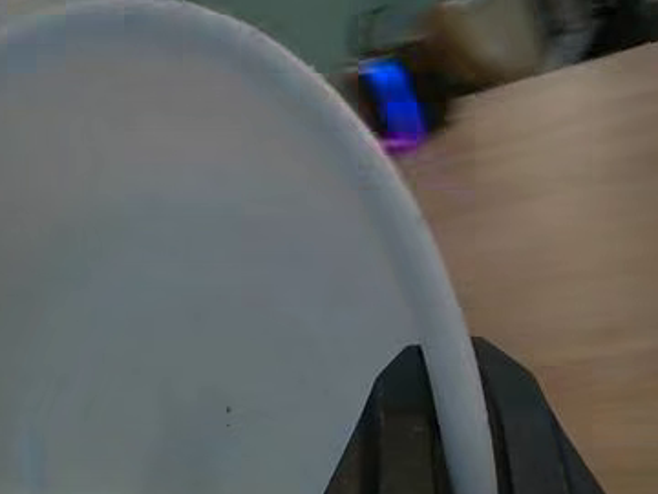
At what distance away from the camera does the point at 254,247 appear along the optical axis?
12.4cm

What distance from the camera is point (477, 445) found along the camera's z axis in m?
0.07

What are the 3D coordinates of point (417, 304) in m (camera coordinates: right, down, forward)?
(0.009, 0.006, 0.078)

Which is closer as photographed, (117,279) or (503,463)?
(503,463)

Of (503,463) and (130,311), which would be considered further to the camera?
(130,311)

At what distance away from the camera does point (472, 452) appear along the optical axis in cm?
7.4

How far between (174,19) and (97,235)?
0.05 m

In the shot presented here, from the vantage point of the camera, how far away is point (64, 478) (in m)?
0.15

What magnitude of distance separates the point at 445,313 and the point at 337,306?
0.04 metres

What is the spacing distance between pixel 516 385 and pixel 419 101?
56.2cm

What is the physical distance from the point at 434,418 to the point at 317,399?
0.137 feet

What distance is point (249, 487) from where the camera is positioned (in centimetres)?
12.7

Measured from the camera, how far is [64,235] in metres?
0.14

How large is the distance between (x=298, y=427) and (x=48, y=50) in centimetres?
7.2

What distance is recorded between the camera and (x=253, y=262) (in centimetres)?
12.5

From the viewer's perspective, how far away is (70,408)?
0.15 m

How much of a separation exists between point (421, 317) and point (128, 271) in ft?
0.26

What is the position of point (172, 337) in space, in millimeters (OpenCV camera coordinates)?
(-28, 16, 136)

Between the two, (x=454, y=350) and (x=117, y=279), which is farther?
(x=117, y=279)

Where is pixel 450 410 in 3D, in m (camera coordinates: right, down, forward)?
(0.013, 0.017, 0.075)

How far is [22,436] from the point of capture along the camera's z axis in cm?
15.0
